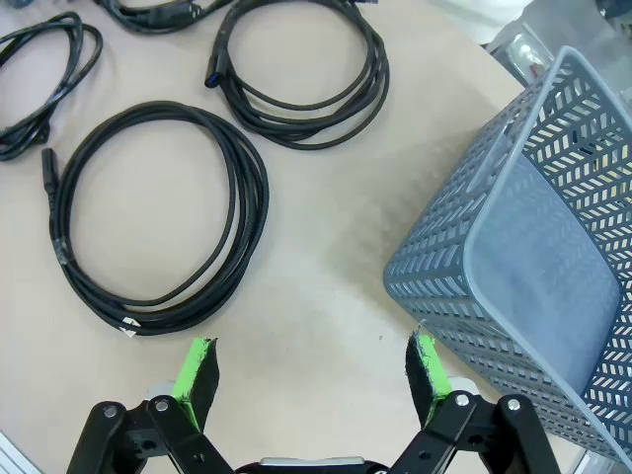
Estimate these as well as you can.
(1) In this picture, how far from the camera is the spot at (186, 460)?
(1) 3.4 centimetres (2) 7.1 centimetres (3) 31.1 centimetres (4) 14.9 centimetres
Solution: 2
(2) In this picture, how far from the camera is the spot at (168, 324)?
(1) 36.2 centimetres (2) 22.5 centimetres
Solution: 2
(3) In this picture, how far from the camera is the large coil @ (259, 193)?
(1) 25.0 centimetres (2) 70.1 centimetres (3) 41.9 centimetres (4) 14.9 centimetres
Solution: 1
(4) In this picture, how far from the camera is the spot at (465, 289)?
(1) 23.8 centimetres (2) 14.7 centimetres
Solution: 2
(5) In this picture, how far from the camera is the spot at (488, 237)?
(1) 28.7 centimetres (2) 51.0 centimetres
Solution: 1
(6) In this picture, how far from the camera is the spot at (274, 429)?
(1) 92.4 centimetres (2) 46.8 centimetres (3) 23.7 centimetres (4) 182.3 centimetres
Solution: 3
